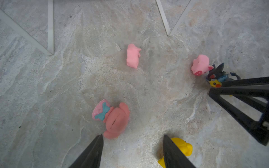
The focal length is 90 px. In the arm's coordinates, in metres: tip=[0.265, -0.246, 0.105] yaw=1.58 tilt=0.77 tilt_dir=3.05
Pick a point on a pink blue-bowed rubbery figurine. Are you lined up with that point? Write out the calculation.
Pink blue-bowed rubbery figurine: pixel (116, 120)
Where the gripper would land, going straight down: (128, 127)
Offset right in the picture: about -0.021 m
Offset up in the picture: about 0.014 m
Picture right, in the arm's axes = (cos(yaw), sin(yaw)) = (cos(1.58), sin(1.58)) = (-0.009, 1.000)
Picture up, in the arm's axes = (-sin(yaw), cos(yaw)) = (-1.000, -0.009)
Move = offset right * picture right + offset up * picture up = -0.021 * (-0.009, 1.000) + 0.014 * (-1.000, -0.009) = (-0.014, -0.021) m
Goal = tip + move = (0.265, -0.246) + (-0.014, -0.021) = (0.251, -0.267) m
Length of the move = sqrt((-0.014)^2 + (-0.021)^2) = 0.025 m
Lined up (within 0.02 m)? 0.025 >= 0.02, so no
